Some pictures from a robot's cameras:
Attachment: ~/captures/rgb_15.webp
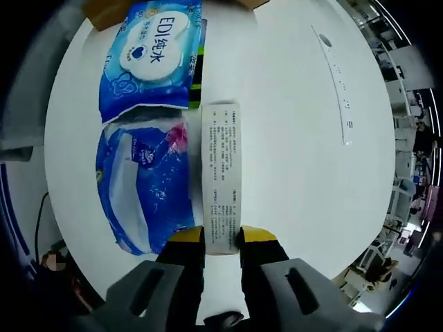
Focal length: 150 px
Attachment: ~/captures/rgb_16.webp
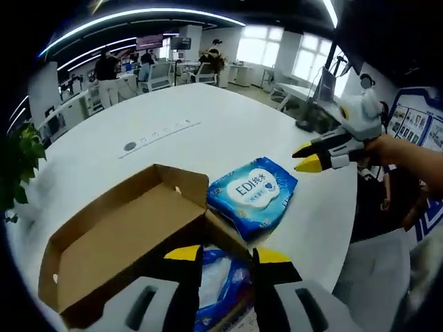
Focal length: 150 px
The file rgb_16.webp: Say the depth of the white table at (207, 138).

407 millimeters

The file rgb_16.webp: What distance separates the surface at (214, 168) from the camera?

327 millimeters

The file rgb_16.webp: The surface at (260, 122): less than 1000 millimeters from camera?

Yes

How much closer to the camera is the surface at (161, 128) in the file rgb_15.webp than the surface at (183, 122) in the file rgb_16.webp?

345 millimeters

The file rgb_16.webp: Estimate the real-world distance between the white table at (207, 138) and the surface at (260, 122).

247 millimeters

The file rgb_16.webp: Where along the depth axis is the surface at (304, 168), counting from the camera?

217 millimeters

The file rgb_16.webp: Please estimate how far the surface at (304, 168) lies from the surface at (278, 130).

350 millimeters

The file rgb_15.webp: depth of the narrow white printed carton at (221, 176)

100 millimeters

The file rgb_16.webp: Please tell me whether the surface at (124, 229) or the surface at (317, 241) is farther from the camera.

The surface at (317, 241)

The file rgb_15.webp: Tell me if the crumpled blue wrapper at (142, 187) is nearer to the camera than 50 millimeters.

No

